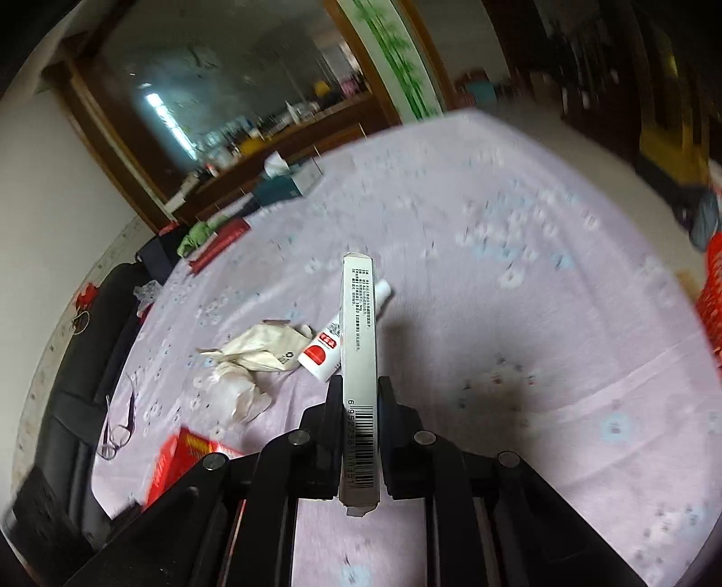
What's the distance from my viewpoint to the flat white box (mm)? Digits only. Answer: 107
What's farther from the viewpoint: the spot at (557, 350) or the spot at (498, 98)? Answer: spot at (498, 98)
